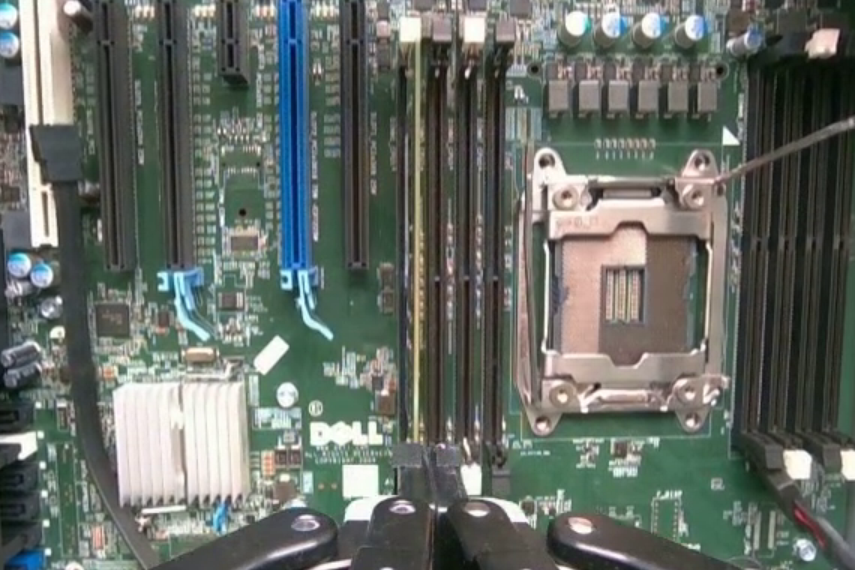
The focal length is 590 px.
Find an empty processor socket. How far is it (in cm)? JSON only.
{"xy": [624, 287], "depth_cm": 21.1}
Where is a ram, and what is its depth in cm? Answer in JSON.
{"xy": [419, 228], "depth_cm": 20.8}
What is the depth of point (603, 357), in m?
0.211
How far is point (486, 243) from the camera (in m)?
0.209
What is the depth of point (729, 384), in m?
0.215
